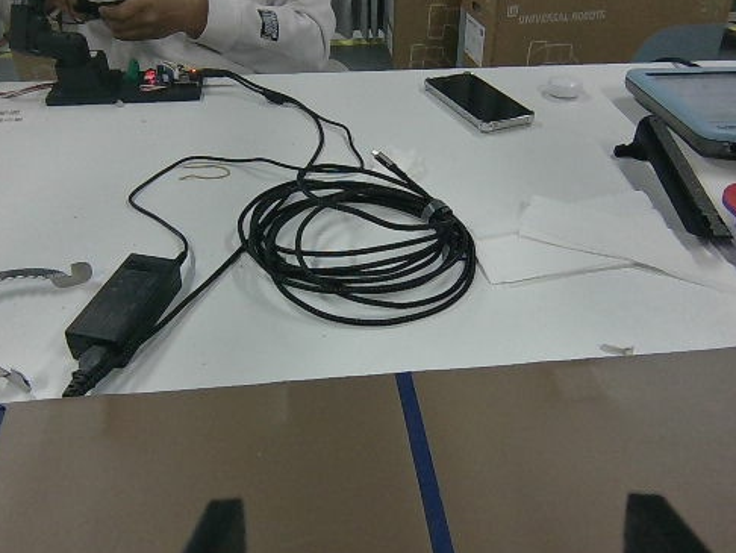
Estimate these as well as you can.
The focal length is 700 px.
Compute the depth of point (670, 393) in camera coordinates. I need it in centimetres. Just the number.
42.3
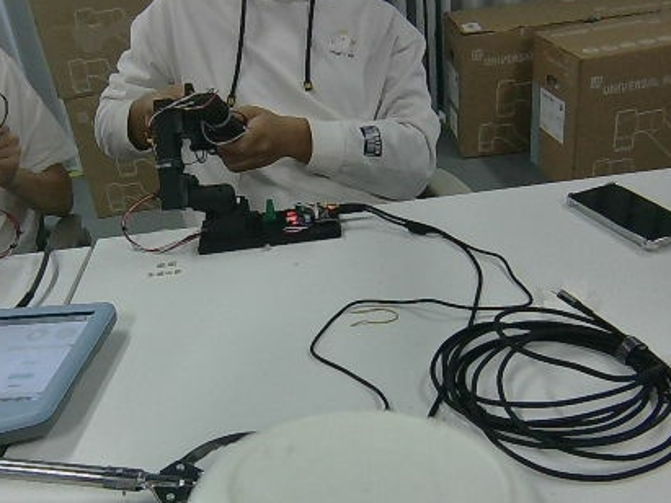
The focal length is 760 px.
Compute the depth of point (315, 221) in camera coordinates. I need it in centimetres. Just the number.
104.7
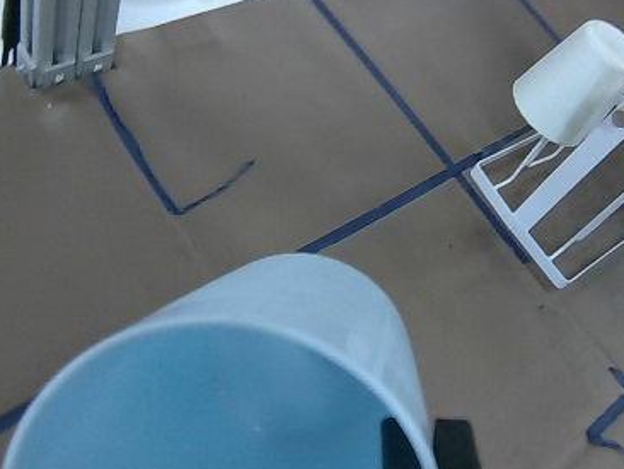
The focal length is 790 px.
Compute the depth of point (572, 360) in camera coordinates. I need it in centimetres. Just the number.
64.2
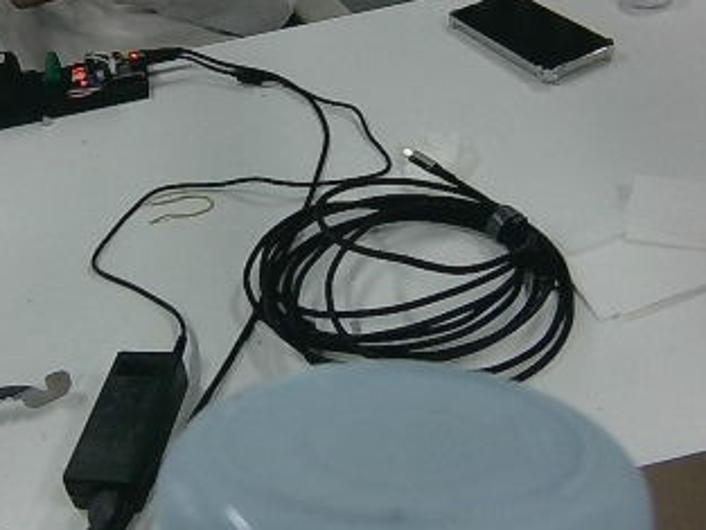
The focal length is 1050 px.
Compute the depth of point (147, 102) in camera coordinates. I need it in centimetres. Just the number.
100.6
